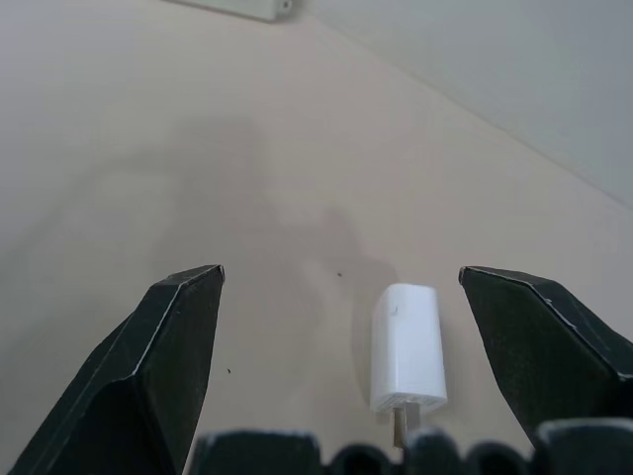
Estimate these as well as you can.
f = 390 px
Q1. What's the minimum gripper opening that fits around the charger? A rough figure will do.
A1. Around 31 millimeters.

Q2. Length of the charger? A rough figure will do.
A2. Around 63 millimeters.

